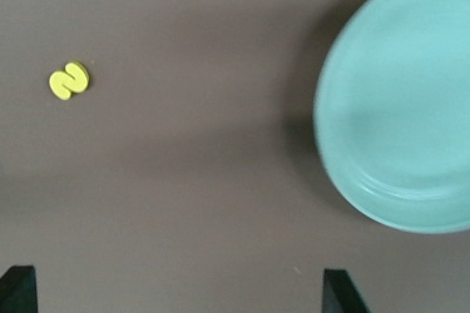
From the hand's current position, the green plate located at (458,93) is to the right.
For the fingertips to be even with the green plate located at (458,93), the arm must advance 18.8 cm.
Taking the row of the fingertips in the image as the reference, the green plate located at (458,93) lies above it.
